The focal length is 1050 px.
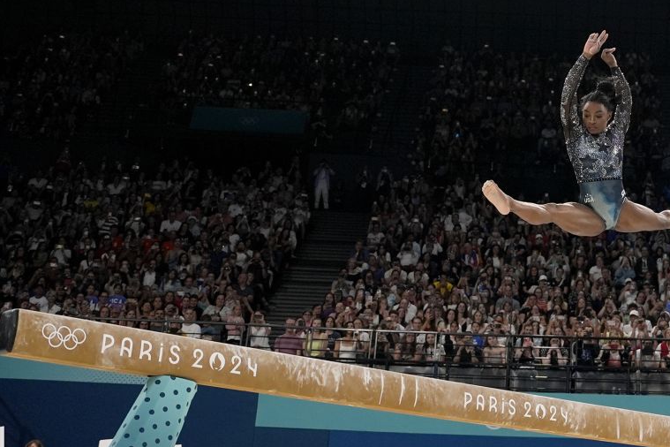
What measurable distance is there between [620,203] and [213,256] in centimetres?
1401

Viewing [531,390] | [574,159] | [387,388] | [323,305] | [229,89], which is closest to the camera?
[387,388]

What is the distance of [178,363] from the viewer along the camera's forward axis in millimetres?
4949

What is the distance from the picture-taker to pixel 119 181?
23408mm

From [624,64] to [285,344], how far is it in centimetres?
1524

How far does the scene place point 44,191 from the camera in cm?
2290

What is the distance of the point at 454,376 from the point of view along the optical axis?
16.0 m

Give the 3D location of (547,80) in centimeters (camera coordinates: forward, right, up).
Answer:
(2721, 560, 376)

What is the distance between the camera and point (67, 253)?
66.3 feet

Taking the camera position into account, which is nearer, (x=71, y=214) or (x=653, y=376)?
(x=653, y=376)

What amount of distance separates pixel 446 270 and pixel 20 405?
25.0ft

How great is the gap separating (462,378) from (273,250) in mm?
6485

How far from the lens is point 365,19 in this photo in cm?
3007

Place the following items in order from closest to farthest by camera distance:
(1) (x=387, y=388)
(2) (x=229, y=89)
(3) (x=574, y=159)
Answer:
1. (1) (x=387, y=388)
2. (3) (x=574, y=159)
3. (2) (x=229, y=89)

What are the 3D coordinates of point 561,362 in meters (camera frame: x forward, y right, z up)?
(15.93, 3.47, -2.13)

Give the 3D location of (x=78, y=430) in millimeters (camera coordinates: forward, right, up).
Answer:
(16848, -3892, -3158)

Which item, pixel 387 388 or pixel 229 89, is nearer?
pixel 387 388

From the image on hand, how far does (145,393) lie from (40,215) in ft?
58.8

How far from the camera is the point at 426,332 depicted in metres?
15.8

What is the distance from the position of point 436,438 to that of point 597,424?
9.74m

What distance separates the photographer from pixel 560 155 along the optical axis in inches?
951

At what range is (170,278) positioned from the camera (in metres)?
19.8
